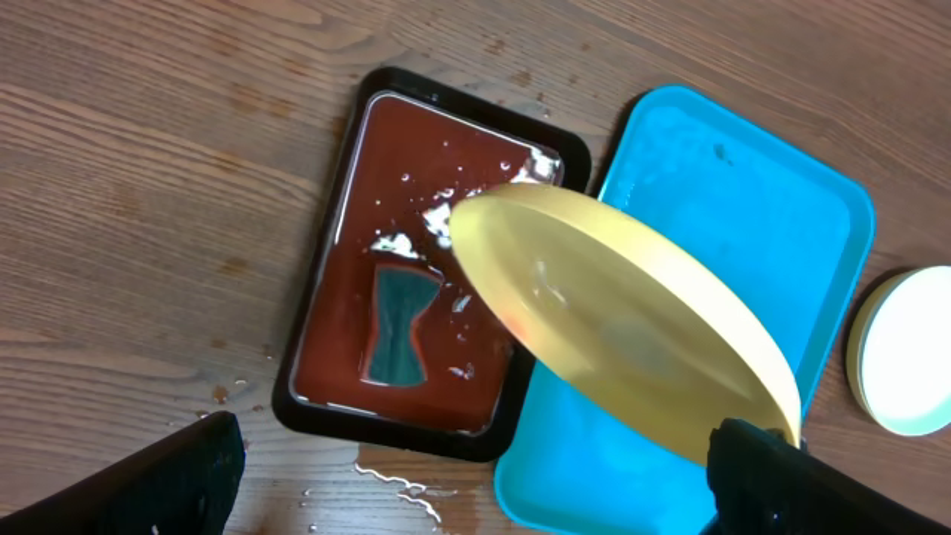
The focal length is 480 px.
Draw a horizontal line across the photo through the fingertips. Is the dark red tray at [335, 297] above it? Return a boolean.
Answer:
True.
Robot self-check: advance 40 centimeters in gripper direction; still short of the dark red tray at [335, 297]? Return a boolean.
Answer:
False
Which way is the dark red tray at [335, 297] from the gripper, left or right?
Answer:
Left.
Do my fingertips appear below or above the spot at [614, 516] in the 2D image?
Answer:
Above.
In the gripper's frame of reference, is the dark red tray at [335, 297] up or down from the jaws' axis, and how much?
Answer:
Down: 11.3 centimeters.
